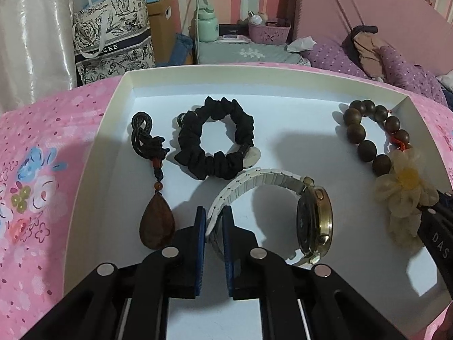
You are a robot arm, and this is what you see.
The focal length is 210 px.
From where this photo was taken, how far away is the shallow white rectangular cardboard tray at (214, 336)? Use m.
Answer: 0.096 meters.
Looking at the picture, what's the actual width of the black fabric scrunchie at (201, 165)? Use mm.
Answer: 56 millimeters.
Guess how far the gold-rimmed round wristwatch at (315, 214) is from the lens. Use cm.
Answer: 9.6 centimeters.
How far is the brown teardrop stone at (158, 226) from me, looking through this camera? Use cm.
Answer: 12.4 centimeters.
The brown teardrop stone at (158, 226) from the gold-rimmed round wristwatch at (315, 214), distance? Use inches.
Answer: 3.6 inches.
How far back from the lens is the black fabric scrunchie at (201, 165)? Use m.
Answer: 0.144 meters.
